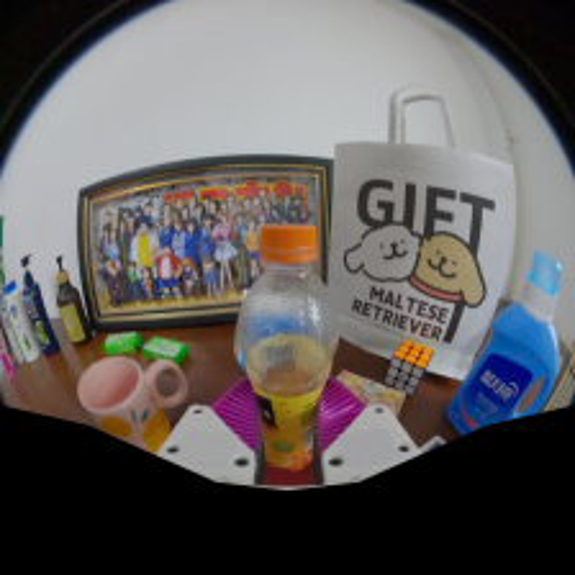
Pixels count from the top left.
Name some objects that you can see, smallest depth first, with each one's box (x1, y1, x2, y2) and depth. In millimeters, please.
1. rubik's cube: [385, 339, 434, 395]; 261 mm
2. white gift bag: [329, 90, 516, 380]; 269 mm
3. green packet: [141, 336, 187, 365]; 341 mm
4. green packet: [103, 331, 141, 354]; 347 mm
5. framed group photo: [77, 157, 334, 329]; 411 mm

